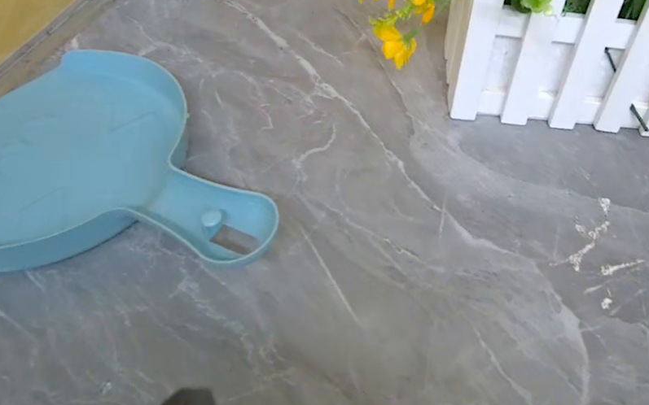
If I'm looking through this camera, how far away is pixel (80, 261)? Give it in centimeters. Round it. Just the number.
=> 31
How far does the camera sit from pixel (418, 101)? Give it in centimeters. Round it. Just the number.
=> 38
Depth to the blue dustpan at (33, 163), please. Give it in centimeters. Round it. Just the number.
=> 34
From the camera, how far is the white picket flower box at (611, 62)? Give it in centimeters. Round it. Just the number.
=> 32
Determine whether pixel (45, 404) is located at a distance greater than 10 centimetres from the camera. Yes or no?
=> Yes
